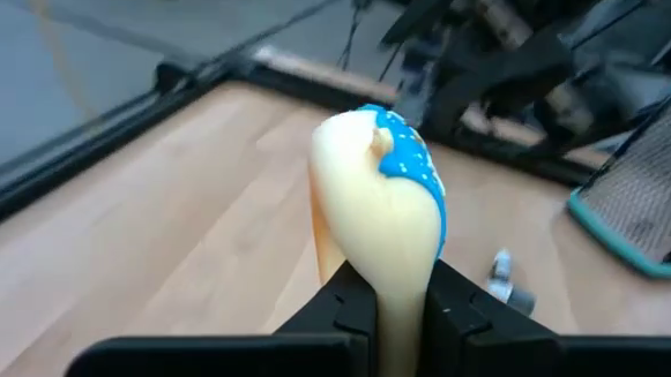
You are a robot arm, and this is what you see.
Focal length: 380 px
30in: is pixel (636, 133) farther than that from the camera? no
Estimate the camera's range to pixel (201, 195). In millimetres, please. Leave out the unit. 411
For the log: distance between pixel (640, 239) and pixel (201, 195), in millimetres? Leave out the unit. 513
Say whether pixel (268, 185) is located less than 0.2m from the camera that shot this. no
